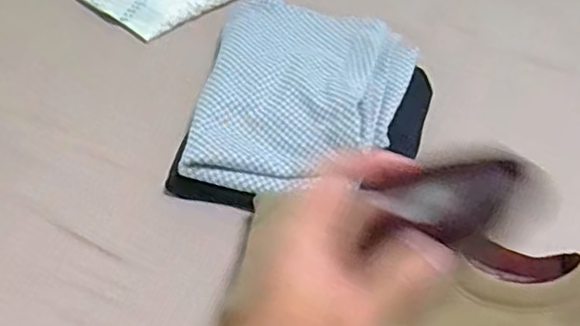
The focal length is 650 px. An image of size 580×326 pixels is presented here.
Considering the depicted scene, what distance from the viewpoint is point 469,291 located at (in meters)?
0.56

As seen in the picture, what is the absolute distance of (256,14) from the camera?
0.73m

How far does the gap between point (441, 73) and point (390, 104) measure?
16.5 centimetres

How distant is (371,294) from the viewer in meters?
0.28

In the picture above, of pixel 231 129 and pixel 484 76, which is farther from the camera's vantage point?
pixel 484 76

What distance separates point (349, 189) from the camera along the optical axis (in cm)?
30.8

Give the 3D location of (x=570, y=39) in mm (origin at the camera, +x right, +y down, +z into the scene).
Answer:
(338, -150, 789)

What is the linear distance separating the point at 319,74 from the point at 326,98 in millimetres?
35

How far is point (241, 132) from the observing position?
62.3cm

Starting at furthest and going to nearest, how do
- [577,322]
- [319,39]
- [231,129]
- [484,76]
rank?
[484,76]
[319,39]
[231,129]
[577,322]

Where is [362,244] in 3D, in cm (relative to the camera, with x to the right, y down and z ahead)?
(3.2, 3.7, 29.2)

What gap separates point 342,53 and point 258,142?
14.1 centimetres

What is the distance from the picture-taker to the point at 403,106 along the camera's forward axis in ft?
2.14

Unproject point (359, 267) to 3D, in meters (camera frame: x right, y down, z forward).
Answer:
(0.030, 0.046, 0.288)

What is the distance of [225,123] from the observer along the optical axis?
629 millimetres

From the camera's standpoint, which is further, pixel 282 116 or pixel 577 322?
pixel 282 116

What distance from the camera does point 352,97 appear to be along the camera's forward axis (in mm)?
633

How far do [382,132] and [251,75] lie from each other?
0.491 ft

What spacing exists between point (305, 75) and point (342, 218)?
380 millimetres

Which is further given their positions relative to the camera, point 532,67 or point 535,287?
point 532,67

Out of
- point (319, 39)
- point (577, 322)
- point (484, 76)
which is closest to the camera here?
point (577, 322)

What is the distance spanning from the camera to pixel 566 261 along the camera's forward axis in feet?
1.84

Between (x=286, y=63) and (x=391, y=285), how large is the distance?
16.78 inches
